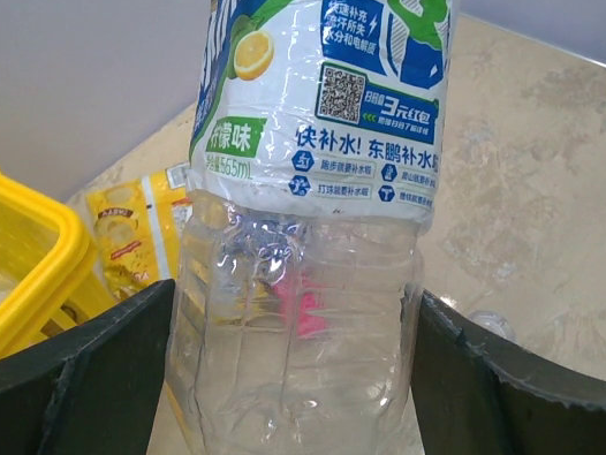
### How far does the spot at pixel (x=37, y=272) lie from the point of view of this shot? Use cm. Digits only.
22.9

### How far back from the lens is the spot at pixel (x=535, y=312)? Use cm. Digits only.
43.3

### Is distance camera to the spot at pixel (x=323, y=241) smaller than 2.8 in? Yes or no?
no

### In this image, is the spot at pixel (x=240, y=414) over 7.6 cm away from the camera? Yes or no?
yes

